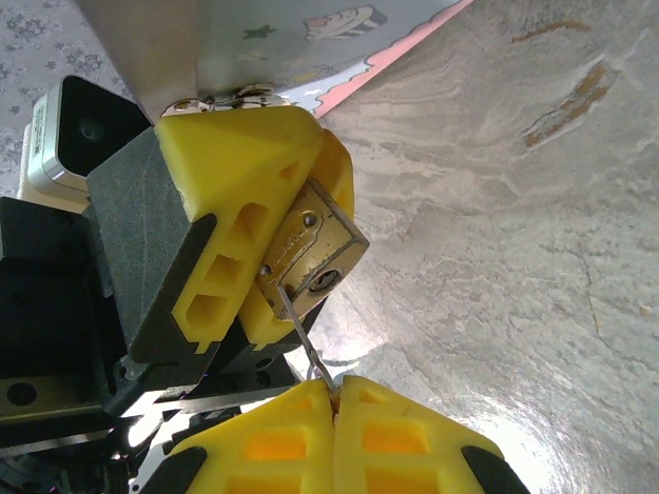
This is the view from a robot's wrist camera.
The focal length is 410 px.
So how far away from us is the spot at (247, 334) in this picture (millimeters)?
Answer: Around 118 mm.
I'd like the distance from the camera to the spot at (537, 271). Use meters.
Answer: It's 0.10 m away.
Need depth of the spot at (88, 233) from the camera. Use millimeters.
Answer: It's about 128 mm away.
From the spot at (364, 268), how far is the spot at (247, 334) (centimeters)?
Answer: Close to 10 cm.
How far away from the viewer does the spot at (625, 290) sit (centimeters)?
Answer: 8 cm or so.
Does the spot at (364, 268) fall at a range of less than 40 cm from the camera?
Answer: Yes
